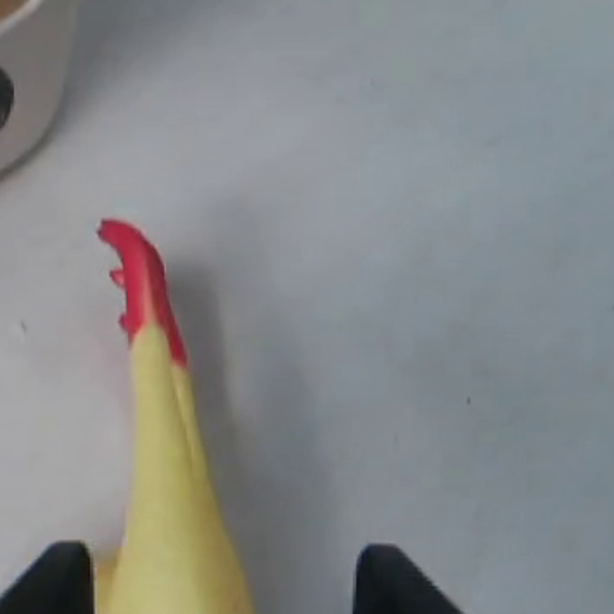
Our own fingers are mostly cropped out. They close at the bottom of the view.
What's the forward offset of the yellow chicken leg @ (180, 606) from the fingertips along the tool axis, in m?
The along-axis distance from the fingertips to the yellow chicken leg @ (180, 606) works out to 0.080 m.
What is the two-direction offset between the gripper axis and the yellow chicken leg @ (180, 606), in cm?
To line the gripper up with the yellow chicken leg @ (180, 606) in its own frame, it should move 1.1 cm to the left and 5.8 cm down.
